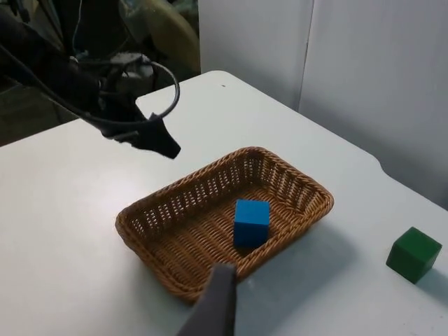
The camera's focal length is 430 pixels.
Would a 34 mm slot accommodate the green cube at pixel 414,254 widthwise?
No.
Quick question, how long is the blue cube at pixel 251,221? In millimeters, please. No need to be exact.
73 mm.
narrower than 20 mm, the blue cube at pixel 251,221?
No.
